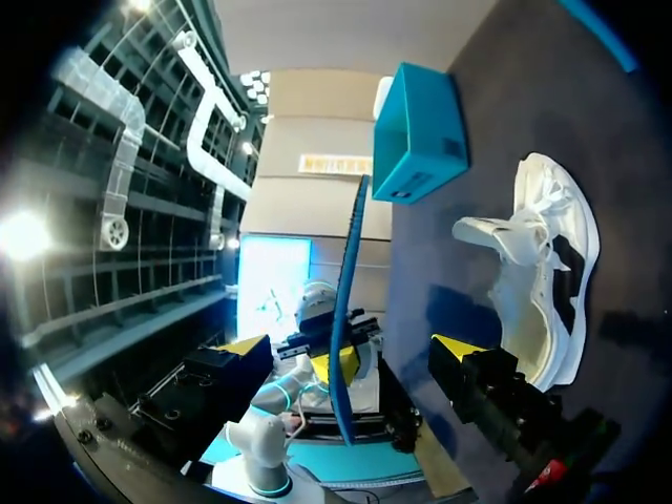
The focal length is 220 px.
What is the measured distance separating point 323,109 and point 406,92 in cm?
221.8

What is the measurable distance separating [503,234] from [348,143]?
2461 mm

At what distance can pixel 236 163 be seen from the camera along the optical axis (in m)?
5.11

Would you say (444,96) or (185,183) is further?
(185,183)

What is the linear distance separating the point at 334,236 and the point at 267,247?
615 millimetres

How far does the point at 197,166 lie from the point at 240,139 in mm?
2010

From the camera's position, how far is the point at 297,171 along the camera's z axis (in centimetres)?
216.6

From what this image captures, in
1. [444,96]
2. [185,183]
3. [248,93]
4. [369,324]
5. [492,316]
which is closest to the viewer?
[369,324]

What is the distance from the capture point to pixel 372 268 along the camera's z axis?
6.824 feet

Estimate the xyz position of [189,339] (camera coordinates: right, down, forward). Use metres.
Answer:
(-3.988, 2.012, 4.122)

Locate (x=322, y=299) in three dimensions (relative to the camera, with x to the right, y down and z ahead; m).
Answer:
(-0.046, 0.068, 0.354)

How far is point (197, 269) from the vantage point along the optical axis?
4943mm

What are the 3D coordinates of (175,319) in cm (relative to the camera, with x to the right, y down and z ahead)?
(-386.3, 135.7, 361.2)

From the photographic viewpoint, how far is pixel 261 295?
1.80 metres

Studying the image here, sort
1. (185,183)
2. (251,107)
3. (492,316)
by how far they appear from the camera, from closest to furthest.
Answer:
(492,316), (185,183), (251,107)

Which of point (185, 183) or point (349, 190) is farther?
point (185, 183)

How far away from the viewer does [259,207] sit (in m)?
2.00

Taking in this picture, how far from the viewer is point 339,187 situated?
86.28 inches

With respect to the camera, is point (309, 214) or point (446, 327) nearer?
point (446, 327)

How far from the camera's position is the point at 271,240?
1.84m

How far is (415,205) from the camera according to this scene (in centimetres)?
70.4

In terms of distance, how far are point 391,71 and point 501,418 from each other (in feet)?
5.79

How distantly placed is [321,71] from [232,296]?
18.865 ft
